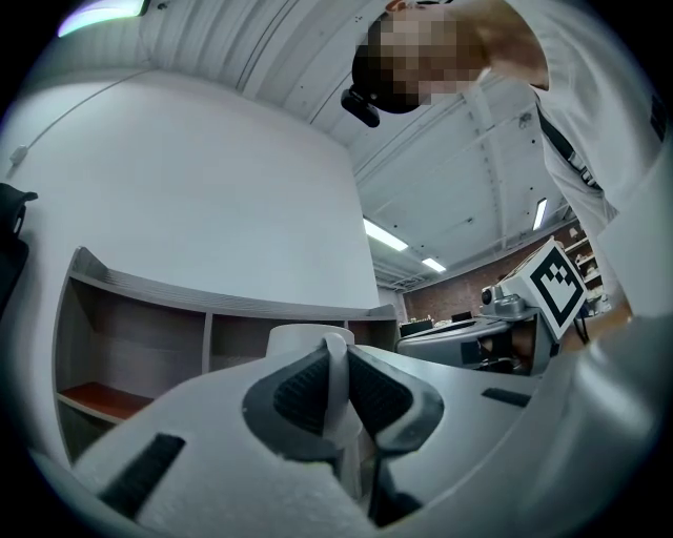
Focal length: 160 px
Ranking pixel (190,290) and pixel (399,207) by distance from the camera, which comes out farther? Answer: Pixel (399,207).
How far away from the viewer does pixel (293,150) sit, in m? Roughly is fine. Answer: 0.8 m.
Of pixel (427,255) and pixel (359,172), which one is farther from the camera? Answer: Pixel (427,255).
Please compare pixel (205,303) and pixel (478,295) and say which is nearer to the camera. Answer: Pixel (205,303).
